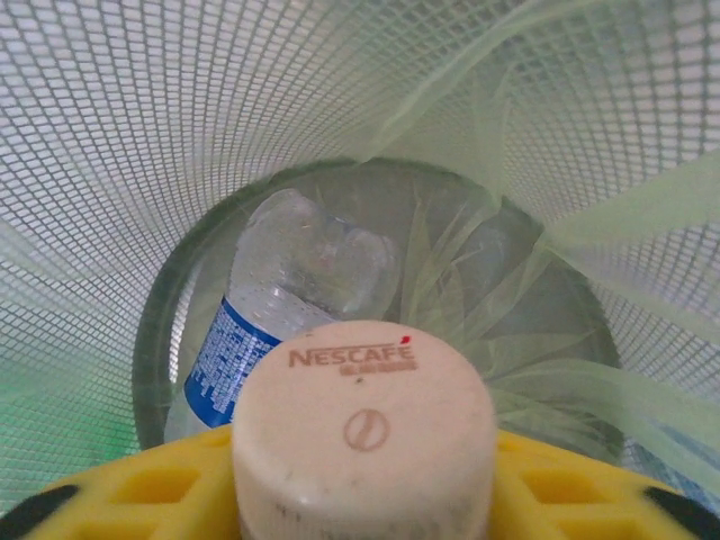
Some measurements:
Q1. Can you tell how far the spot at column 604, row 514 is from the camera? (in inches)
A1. 2.3

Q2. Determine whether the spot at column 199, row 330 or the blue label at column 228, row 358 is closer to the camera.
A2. blue label at column 228, row 358

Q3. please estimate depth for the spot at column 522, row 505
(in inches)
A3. 2.5

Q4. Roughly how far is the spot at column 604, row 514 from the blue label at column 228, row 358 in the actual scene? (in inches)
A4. 4.9

